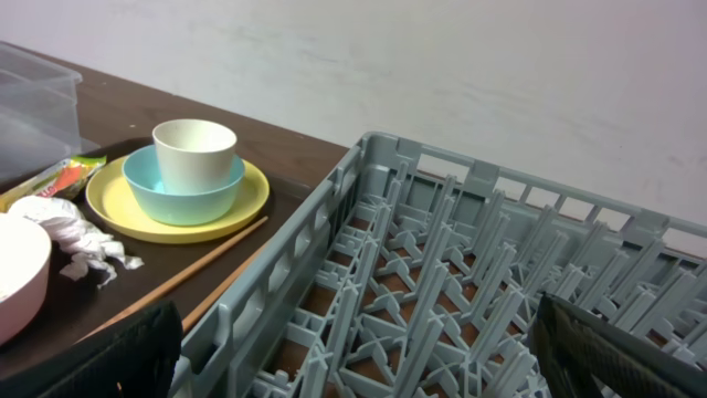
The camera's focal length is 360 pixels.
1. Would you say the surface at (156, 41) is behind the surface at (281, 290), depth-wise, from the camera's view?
Yes.
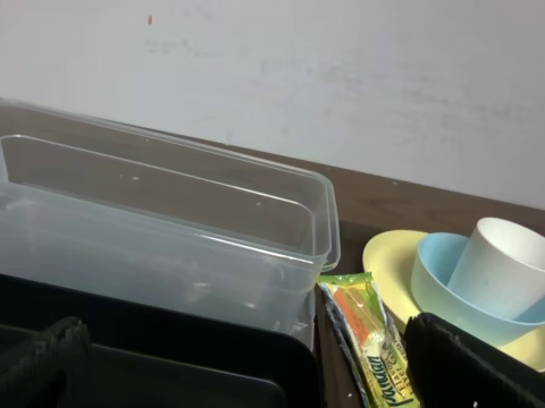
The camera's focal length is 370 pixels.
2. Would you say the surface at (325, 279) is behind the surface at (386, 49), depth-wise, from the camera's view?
No.
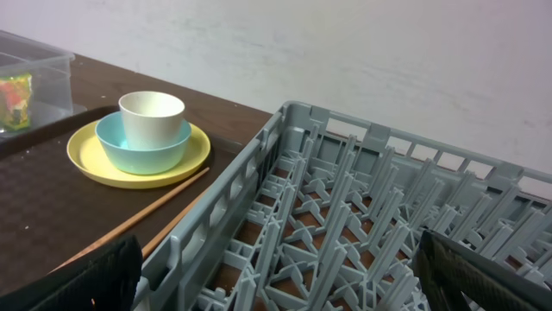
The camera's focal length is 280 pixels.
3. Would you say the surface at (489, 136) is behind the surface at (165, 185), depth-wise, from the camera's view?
Yes.
